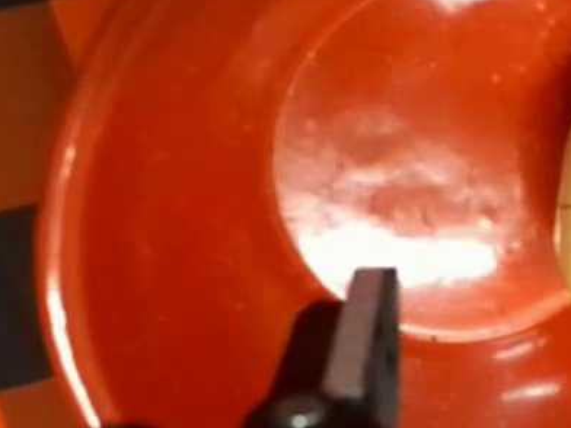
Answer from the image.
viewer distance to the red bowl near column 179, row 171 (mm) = 216
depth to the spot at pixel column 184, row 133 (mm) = 212
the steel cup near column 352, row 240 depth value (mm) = Steel cup not visible
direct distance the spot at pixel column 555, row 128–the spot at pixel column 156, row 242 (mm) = 90
